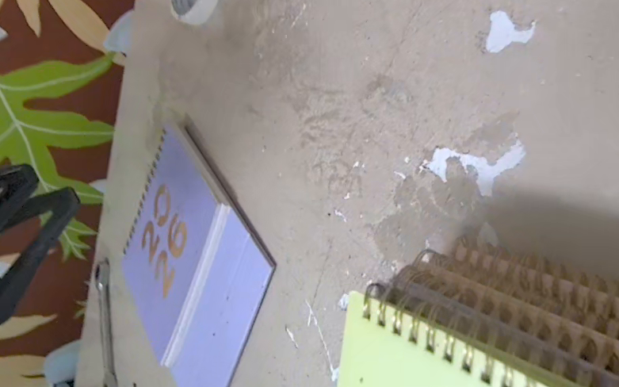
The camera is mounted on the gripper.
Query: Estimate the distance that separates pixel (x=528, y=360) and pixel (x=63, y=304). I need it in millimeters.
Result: 718
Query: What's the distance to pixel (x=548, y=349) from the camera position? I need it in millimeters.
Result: 170
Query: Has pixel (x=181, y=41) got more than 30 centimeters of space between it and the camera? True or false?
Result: True
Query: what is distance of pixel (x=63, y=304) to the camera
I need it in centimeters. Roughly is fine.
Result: 79
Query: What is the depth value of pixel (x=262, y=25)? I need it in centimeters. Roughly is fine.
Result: 46
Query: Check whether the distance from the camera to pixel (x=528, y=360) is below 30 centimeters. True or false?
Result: True
